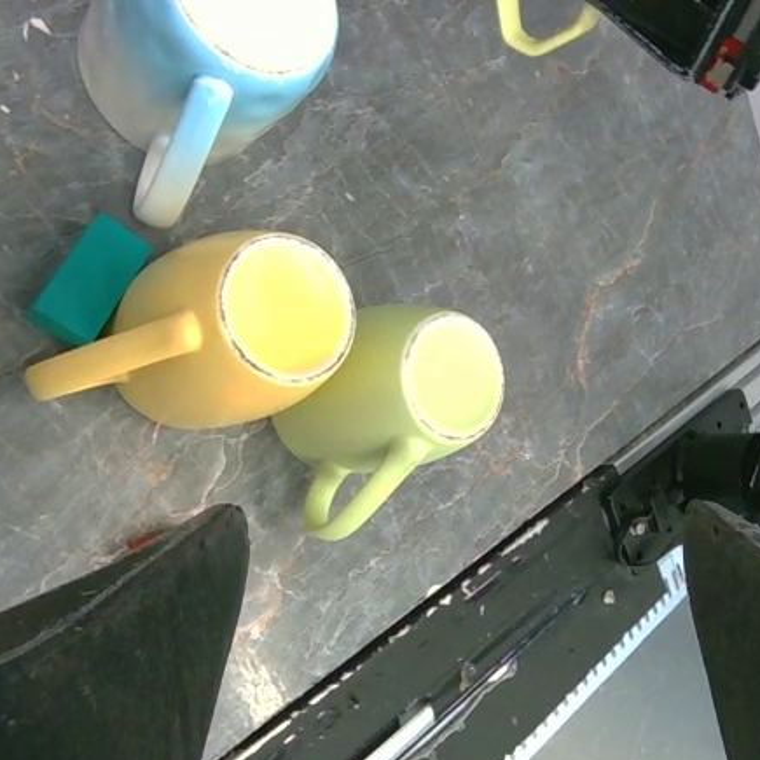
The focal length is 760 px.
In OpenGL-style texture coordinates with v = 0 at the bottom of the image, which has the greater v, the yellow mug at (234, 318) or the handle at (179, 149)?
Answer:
The handle
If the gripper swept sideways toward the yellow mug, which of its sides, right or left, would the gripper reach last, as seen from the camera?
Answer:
Left
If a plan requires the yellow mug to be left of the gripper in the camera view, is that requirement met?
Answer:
Yes
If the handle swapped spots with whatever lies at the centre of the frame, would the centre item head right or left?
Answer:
Left
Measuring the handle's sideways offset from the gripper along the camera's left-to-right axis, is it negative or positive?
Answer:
Negative
